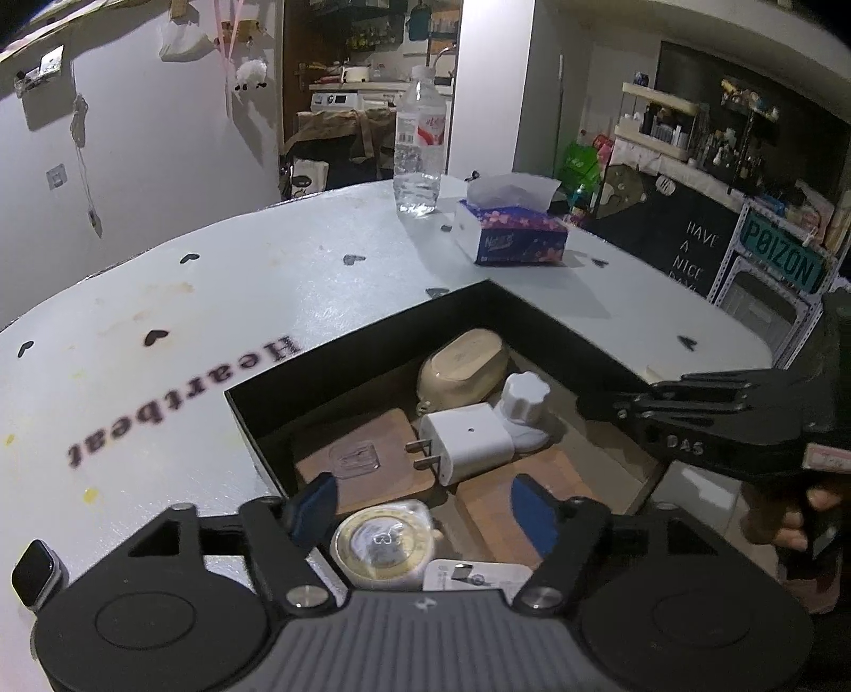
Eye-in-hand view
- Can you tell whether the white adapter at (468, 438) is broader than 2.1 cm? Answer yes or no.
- yes
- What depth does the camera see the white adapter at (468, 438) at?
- Along the camera's viewing axis, the white adapter at (468, 438) is 21.7 cm out.
